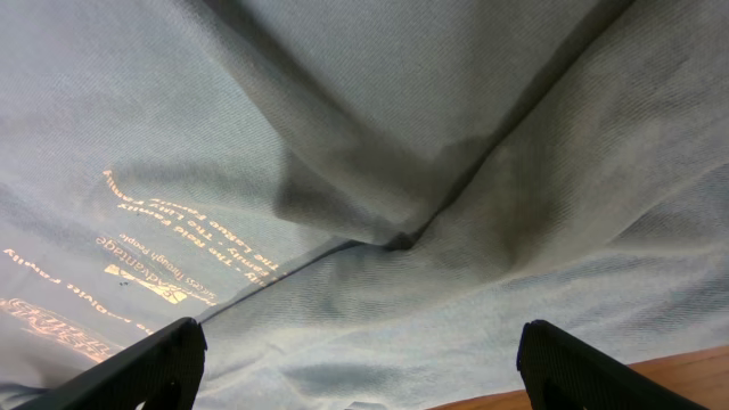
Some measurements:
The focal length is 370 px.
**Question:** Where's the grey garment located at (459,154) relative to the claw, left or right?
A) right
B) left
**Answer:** A)

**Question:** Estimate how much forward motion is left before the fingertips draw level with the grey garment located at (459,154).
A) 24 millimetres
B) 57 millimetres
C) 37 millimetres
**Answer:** C)

